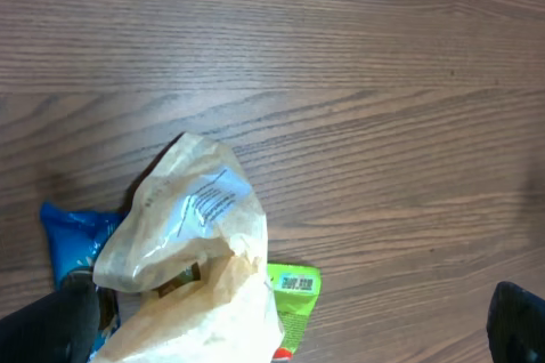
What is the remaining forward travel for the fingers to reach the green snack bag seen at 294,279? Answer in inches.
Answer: 7.2 in
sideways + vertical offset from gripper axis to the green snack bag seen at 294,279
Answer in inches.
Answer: right: 0.3 in, then down: 6.2 in
